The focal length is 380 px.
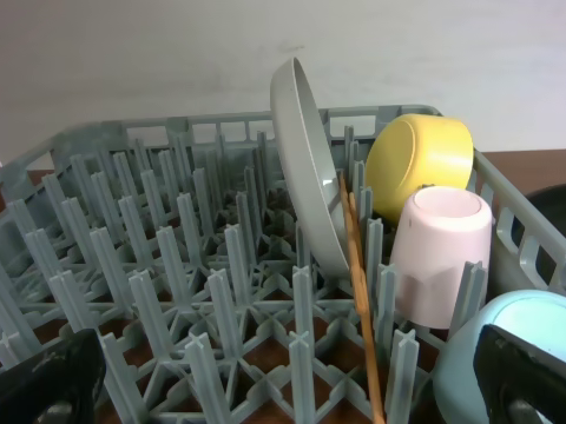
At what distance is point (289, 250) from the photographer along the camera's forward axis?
0.382 m

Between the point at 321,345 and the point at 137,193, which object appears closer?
the point at 321,345

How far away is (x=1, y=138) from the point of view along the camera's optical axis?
648 millimetres

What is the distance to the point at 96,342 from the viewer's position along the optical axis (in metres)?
0.094

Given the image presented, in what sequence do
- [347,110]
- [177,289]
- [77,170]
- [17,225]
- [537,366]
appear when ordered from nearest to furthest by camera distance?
[537,366] < [177,289] < [17,225] < [77,170] < [347,110]

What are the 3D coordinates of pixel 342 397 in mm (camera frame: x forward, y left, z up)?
(248, -39, -121)

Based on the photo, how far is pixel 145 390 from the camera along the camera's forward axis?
26.8cm

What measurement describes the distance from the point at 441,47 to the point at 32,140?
2.173 feet

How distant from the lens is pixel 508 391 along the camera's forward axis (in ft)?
0.265

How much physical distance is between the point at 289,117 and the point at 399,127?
0.165 metres

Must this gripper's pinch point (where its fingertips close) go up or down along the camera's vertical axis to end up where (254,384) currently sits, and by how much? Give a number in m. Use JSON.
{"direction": "down", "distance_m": 0.085}

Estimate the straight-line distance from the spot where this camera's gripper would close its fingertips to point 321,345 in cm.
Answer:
19.8

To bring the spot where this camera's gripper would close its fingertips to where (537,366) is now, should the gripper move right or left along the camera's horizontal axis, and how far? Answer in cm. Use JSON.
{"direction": "right", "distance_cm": 4.7}

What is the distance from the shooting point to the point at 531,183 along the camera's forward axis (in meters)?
0.485

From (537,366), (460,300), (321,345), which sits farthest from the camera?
(321,345)

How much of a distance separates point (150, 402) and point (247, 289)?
106 millimetres

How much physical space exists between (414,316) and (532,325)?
116 millimetres

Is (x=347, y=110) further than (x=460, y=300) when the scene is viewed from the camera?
Yes

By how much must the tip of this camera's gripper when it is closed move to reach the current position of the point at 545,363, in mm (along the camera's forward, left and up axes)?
(-25, -48, 5)

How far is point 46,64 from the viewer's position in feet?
1.905

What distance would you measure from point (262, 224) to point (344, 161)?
154mm

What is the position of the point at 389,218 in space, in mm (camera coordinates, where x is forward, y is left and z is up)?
(363, -102, -6)

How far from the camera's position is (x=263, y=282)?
1.148 ft

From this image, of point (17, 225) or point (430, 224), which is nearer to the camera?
point (430, 224)

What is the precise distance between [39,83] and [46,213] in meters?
0.273

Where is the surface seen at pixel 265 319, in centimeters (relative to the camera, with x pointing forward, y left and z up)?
(30.9, 1.4, -8.7)

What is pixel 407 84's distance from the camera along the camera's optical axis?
55.7 centimetres
